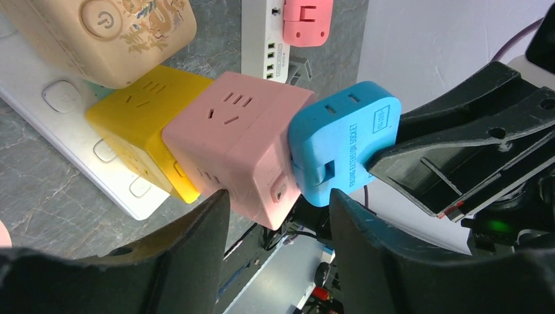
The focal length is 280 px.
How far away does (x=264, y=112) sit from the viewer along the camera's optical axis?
0.451ft

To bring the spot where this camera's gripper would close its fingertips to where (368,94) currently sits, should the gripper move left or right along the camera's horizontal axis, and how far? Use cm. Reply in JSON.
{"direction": "right", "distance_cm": 4.4}

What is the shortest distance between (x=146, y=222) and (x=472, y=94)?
0.288 m

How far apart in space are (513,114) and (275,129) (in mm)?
145

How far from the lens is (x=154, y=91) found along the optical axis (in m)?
0.164

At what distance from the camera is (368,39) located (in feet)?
2.015

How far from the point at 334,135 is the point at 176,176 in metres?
0.091

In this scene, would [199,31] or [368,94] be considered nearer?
[368,94]

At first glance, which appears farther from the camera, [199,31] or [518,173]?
[199,31]

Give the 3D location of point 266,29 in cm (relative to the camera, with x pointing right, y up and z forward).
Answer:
(-1.5, 12.6, 27.5)

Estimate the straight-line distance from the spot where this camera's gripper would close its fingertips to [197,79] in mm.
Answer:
83

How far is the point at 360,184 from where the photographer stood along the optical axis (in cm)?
16.7

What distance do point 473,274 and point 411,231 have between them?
0.885 m

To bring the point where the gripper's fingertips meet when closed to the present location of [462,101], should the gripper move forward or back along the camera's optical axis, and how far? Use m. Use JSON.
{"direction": "forward", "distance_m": 0.034}

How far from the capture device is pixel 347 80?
0.596 metres

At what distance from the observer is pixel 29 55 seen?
13.6 centimetres

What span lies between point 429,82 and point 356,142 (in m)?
0.553

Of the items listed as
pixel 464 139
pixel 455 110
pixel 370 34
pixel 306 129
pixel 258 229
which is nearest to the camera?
pixel 306 129

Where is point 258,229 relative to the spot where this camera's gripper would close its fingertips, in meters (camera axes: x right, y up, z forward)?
(-0.037, -0.102, 0.330)

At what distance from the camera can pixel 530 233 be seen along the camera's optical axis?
250 millimetres

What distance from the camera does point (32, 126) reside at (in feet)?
0.521

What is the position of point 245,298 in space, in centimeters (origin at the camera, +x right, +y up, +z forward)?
(-6.8, -26.0, 52.0)

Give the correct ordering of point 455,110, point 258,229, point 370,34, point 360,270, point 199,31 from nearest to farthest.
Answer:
point 360,270
point 455,110
point 199,31
point 258,229
point 370,34

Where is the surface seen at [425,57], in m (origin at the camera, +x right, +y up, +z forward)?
(0.293, 0.207, 0.577)

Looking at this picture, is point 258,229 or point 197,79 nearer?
point 197,79

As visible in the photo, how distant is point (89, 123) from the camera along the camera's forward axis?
0.166 metres

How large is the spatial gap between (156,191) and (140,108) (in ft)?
0.312
